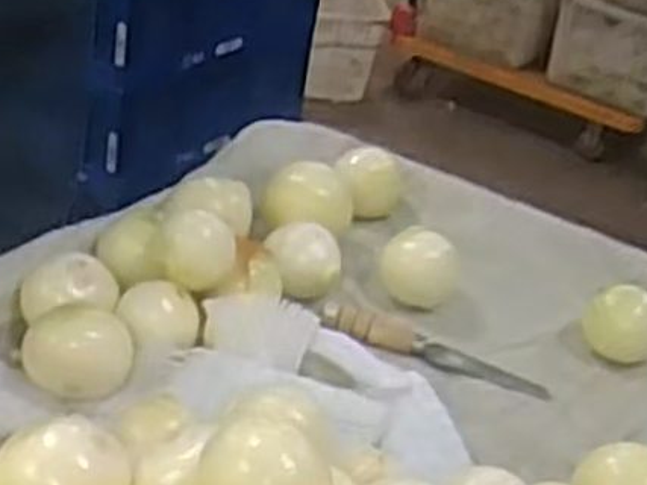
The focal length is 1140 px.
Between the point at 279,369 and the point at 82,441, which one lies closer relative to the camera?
the point at 82,441

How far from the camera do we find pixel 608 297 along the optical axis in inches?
41.38

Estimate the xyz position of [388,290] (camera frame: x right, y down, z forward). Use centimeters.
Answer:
(6.0, 4.4, 105.8)

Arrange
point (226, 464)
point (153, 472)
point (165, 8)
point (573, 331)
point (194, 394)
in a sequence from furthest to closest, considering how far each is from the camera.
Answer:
point (165, 8), point (573, 331), point (194, 394), point (153, 472), point (226, 464)

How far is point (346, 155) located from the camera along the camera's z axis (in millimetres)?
1198

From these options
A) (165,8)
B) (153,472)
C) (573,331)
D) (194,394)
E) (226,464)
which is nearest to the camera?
(226,464)

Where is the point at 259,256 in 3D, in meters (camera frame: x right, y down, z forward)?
(-0.056, 0.013, 1.005)

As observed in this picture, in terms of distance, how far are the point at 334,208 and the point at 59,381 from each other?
0.358 metres

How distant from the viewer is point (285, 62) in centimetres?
248.6

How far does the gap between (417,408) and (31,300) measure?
32.3cm

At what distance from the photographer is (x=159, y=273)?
3.115 feet

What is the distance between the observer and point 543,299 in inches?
43.61

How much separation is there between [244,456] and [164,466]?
0.092 meters

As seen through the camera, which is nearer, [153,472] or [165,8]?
[153,472]

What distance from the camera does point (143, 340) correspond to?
897 millimetres

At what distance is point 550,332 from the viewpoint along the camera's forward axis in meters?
1.067

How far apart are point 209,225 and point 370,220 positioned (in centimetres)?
29.8

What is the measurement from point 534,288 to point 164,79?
1.262 m

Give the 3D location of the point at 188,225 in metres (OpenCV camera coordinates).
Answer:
(-0.109, -0.014, 0.918)

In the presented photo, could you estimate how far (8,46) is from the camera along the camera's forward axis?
3.554 ft

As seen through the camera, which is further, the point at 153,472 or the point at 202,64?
the point at 202,64

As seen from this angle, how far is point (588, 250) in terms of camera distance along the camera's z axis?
1.162 m

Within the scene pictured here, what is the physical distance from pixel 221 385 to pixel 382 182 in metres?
0.408
